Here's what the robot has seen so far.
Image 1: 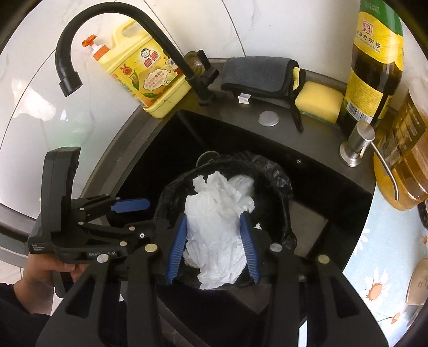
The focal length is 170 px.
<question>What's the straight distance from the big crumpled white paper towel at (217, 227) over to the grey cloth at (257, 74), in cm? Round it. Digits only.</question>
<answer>24</answer>
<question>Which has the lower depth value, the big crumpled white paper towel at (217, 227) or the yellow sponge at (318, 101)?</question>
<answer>big crumpled white paper towel</answer>
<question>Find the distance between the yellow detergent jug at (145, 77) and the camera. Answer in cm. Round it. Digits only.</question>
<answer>26</answer>
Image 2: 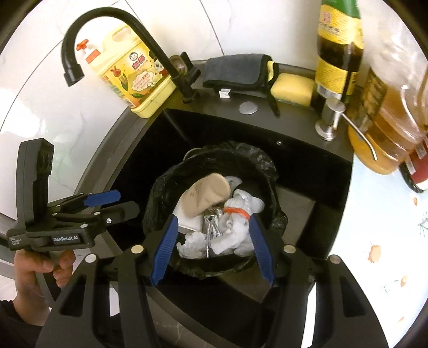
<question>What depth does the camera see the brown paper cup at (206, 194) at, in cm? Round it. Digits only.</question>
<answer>29</answer>
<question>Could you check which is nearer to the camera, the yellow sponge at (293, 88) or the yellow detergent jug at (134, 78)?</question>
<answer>yellow sponge</answer>
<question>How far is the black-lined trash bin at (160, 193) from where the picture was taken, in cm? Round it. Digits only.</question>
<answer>32</answer>
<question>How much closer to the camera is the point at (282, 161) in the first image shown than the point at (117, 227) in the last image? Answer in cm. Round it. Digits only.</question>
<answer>5</answer>
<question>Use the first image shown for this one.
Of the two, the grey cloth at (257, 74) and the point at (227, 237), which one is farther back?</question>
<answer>grey cloth at (257, 74)</answer>
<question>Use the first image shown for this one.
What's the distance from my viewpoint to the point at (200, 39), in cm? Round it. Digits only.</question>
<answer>26</answer>
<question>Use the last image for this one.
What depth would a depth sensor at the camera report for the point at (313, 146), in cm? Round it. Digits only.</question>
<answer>20</answer>
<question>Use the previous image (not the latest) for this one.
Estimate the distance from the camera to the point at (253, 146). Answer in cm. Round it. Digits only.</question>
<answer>28</answer>
